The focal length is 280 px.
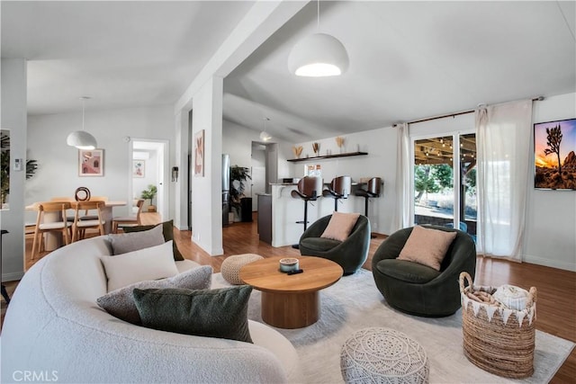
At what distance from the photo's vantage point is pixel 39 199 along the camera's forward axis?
5957 mm

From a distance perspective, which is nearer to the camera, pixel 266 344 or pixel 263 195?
pixel 266 344

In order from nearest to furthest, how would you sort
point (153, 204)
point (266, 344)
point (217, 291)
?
point (217, 291) → point (266, 344) → point (153, 204)

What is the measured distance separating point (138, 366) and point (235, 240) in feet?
16.3

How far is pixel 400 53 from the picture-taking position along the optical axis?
3.57 metres

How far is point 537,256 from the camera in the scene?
4086mm

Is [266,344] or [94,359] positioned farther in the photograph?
[266,344]

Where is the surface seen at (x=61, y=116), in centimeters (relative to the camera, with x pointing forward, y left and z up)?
(608, 490, 164)

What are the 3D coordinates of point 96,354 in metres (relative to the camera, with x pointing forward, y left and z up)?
(0.74, 0.51, -0.43)

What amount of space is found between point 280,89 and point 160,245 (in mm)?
4059

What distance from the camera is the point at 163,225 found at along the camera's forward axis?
2691mm

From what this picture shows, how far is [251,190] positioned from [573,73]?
778cm

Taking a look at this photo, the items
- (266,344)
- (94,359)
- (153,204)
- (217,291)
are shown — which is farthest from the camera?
(153,204)

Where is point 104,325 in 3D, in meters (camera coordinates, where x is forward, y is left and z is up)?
(0.83, 0.54, -0.39)

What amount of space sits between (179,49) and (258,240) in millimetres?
3522

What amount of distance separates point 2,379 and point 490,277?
440 cm

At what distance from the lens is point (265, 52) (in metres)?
4.14

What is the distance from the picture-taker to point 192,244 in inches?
208

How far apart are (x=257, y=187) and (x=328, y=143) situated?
10.2 ft

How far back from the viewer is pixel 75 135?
16.2ft

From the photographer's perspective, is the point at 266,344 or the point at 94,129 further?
the point at 94,129

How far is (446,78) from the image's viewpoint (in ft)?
12.9

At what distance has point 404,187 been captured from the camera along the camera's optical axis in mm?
5738
